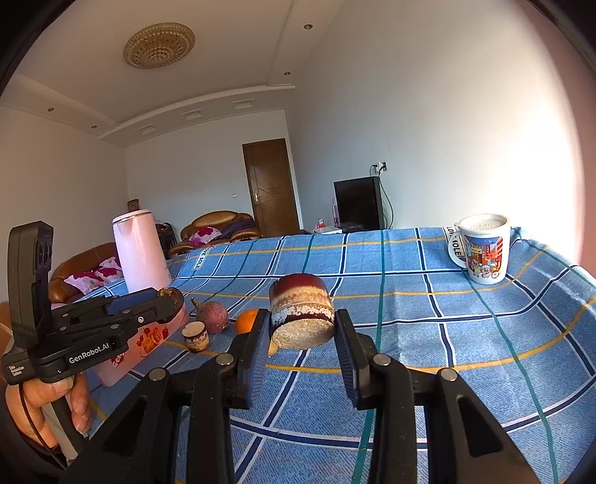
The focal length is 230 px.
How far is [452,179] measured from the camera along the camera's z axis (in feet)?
3.353

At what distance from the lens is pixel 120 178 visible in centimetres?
328.4

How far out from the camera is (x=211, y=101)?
3.010 m

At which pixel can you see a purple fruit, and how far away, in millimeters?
(211, 317), 284 millimeters

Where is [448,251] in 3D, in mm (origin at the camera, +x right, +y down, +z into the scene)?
(286, -10, 379)

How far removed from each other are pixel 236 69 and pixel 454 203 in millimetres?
3188

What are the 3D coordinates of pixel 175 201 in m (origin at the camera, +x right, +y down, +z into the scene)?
(-2.463, -1.083, 3.926)

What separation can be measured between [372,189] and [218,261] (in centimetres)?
135.6

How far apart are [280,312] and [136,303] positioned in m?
0.170

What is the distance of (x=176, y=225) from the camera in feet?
13.192

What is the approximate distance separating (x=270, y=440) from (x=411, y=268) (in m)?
0.358

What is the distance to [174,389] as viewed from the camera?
6.1 cm

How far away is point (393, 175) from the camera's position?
1.553 metres

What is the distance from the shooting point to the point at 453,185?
103.0 cm

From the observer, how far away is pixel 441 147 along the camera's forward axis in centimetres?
101.7

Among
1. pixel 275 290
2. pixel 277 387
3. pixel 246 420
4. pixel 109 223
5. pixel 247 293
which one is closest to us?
pixel 275 290

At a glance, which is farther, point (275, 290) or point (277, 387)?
point (277, 387)

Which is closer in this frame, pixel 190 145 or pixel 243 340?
pixel 243 340
